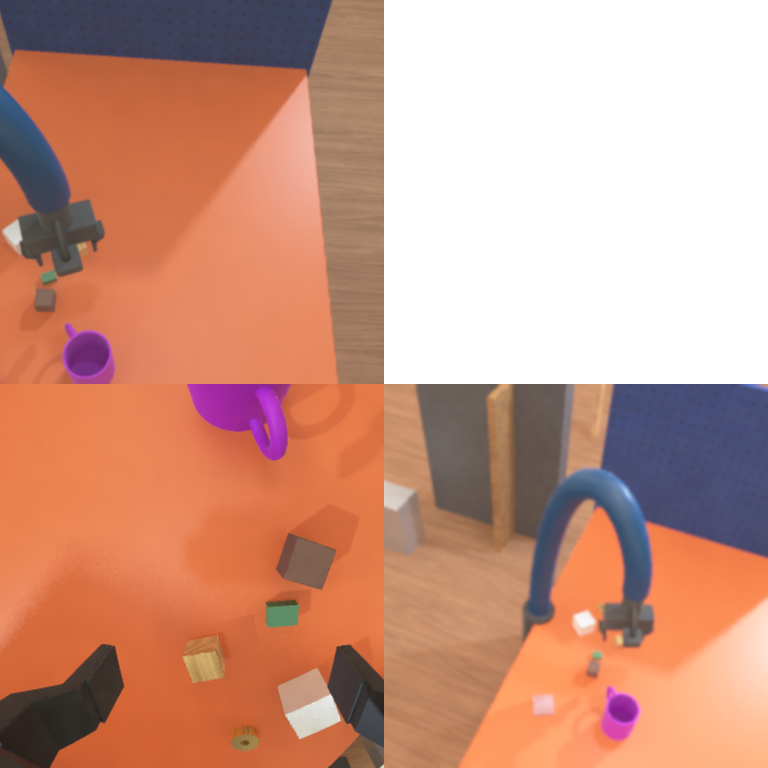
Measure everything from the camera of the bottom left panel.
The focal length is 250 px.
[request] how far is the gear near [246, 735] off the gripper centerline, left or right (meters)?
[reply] Right by 0.023 meters.
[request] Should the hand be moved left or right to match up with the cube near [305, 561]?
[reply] Right.
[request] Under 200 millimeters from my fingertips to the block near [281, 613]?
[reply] Yes.
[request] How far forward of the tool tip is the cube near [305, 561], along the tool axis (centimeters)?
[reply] 8.9 centimeters.
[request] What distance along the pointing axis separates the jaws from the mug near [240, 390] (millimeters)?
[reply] 51 millimeters.
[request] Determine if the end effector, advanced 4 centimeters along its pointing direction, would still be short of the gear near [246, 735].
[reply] Yes.
